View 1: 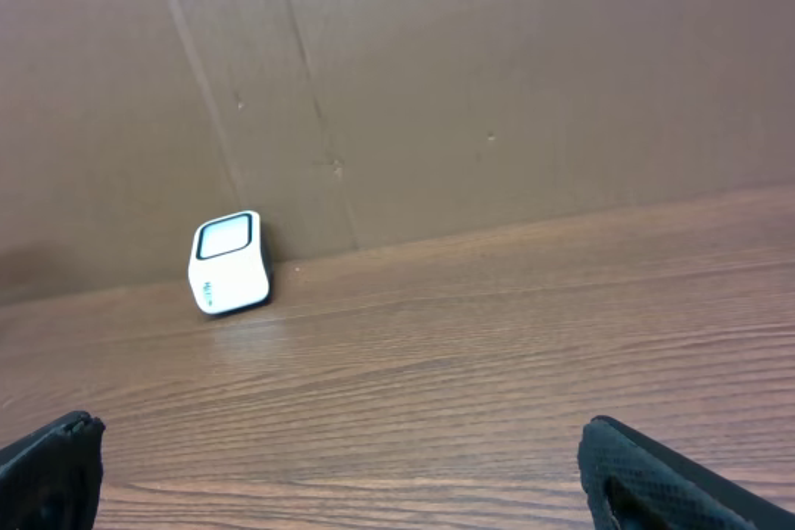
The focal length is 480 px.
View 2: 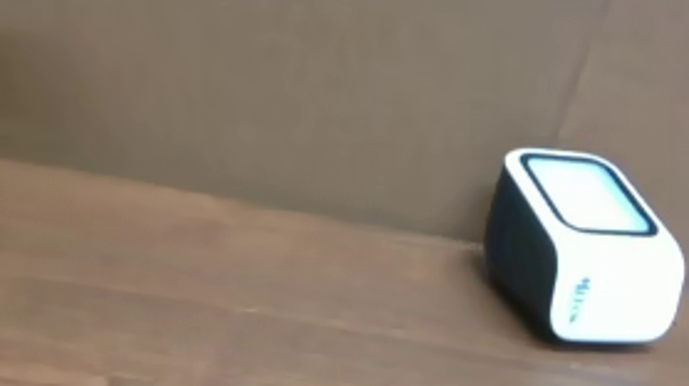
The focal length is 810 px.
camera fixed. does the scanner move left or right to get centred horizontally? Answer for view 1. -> Right
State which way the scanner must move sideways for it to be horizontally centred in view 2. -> Left
